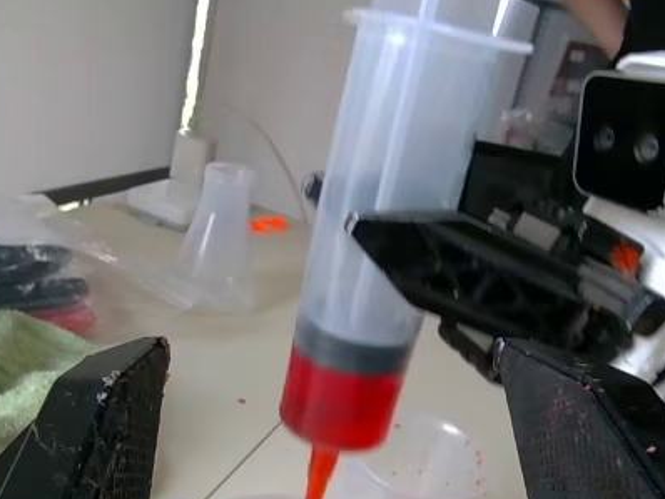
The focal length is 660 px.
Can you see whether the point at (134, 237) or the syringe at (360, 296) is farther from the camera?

The point at (134, 237).

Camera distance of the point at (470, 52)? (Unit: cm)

17.9cm.

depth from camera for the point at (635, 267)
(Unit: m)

0.219m.

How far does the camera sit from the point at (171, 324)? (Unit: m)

0.572m.

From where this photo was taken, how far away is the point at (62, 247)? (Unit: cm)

49.4cm.

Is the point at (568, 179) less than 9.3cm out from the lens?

No.

